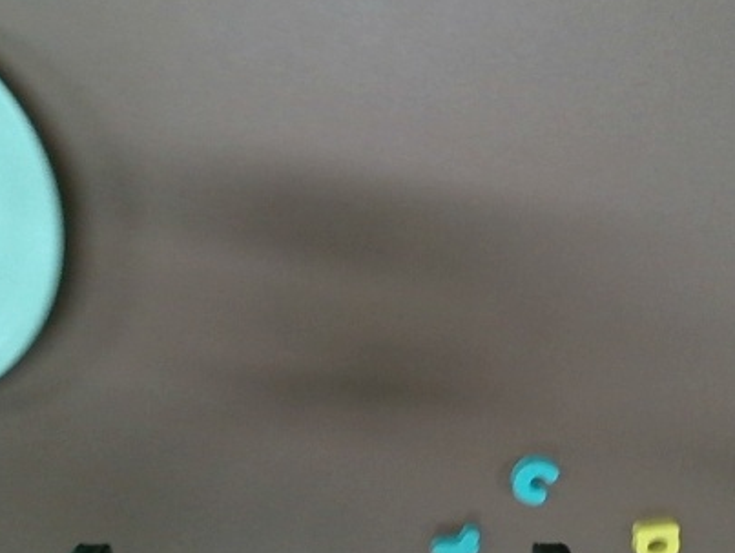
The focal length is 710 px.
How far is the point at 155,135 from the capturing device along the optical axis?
0.327 m

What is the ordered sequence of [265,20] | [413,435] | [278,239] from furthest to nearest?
1. [413,435]
2. [278,239]
3. [265,20]

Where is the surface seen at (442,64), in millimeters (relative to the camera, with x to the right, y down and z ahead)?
(34, -96, 322)

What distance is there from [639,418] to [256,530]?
21.5cm

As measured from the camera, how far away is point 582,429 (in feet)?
1.220

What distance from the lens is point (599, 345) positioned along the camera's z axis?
35.9cm

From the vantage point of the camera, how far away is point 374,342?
1.171 ft

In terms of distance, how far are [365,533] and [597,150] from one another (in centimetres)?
23.5

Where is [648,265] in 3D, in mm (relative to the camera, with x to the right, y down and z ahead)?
(139, -5, 348)

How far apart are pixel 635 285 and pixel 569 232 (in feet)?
0.145

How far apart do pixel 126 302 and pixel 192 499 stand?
4.52 inches

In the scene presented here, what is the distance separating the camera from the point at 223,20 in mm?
315

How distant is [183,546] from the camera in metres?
0.388

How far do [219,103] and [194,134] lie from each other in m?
0.019

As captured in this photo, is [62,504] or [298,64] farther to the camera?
[62,504]

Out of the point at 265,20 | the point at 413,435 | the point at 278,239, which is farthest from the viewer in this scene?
the point at 413,435

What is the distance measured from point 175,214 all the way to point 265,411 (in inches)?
4.35

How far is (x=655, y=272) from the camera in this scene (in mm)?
349

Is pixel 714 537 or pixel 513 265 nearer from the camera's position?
pixel 513 265

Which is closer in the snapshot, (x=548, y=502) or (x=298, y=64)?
(x=298, y=64)

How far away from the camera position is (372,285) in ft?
1.144

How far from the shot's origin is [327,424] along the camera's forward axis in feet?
1.209

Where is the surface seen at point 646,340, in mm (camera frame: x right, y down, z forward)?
(142, 33, 359)
